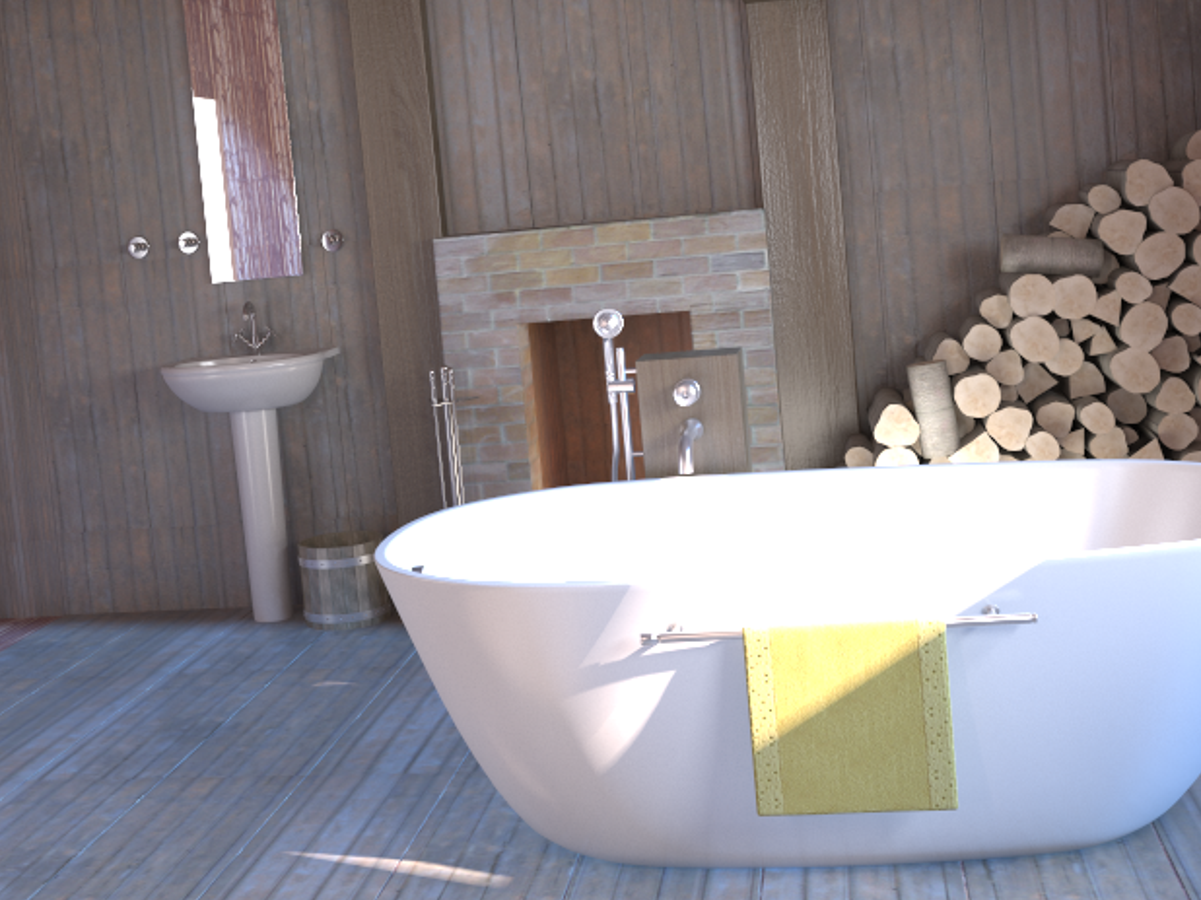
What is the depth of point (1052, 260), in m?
5.252
